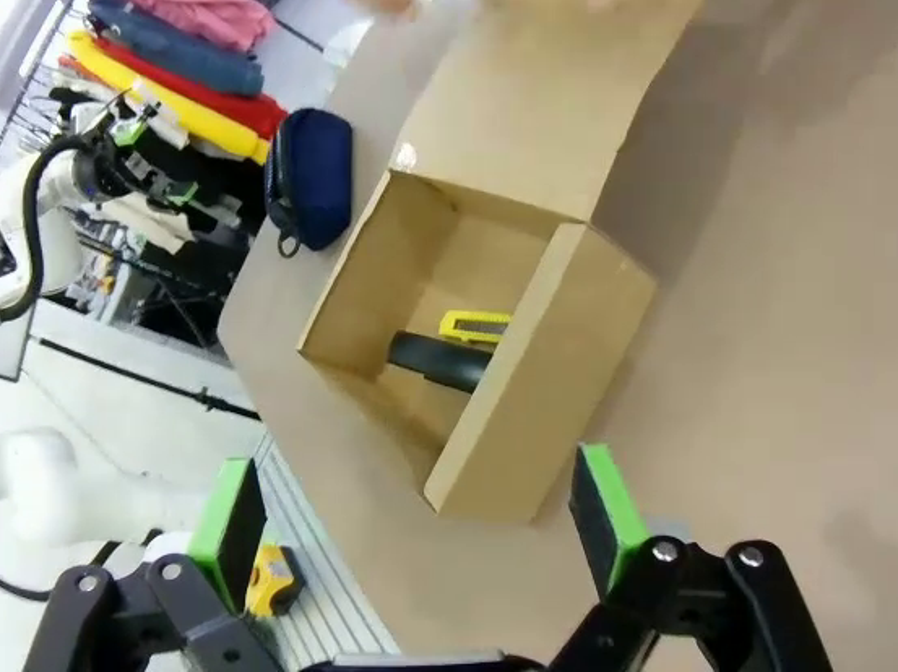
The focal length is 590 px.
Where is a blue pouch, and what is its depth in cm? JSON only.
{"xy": [310, 153], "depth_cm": 73.2}
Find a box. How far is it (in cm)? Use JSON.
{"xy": [577, 299], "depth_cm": 31.6}
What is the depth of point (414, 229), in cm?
52.1
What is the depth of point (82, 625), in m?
0.077
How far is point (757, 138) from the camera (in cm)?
32.3
